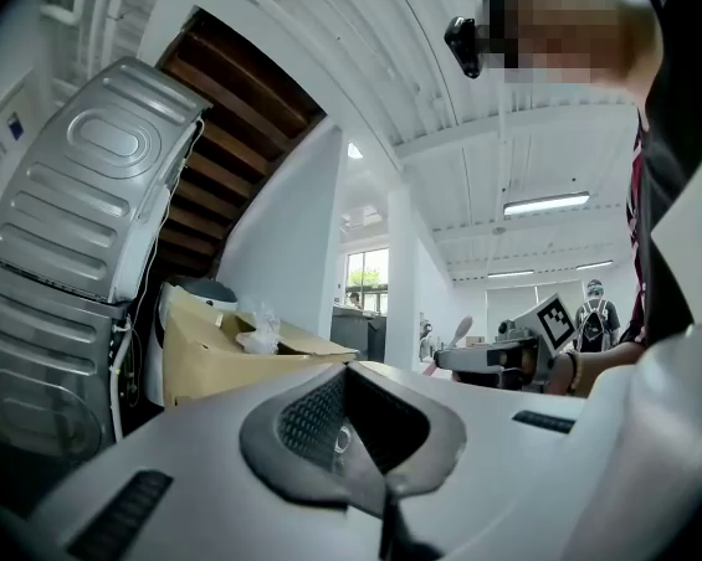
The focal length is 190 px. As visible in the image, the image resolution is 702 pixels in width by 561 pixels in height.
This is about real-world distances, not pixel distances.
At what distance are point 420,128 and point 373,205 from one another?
1.297 meters

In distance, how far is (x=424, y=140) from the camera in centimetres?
150.9

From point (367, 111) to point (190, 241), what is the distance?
7.041ft

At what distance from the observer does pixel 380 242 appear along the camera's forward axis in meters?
3.188

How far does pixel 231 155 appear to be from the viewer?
1.217m

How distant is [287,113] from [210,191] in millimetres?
1023

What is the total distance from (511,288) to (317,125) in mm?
5827

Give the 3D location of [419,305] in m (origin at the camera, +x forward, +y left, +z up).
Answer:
(1.654, -0.620, -0.232)

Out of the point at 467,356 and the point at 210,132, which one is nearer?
the point at 467,356

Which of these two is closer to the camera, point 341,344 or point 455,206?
point 341,344

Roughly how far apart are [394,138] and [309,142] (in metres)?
0.847

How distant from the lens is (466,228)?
116.73 inches

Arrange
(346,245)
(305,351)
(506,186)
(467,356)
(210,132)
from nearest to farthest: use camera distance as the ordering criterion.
(467,356)
(305,351)
(210,132)
(506,186)
(346,245)

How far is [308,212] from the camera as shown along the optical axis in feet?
4.018

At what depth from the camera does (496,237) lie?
315.0cm

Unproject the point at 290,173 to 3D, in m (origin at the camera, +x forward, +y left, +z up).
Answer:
(1.605, 0.583, 1.046)

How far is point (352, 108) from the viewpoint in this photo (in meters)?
1.088

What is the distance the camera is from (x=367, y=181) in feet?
7.193

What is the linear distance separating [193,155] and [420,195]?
2618mm

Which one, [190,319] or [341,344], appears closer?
[190,319]

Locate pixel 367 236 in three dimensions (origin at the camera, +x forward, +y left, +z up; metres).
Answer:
(3.111, -0.276, 0.746)

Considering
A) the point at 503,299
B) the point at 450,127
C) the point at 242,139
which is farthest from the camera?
the point at 503,299

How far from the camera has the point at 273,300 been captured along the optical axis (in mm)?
1183
